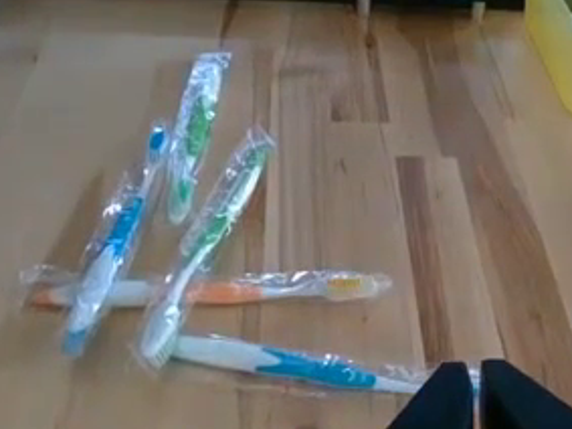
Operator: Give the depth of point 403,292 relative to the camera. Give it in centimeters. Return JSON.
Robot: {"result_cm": 36.7}
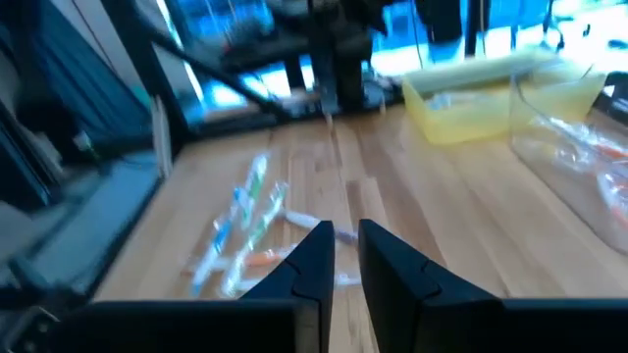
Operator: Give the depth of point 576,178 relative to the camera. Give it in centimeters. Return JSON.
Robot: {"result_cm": 36.8}
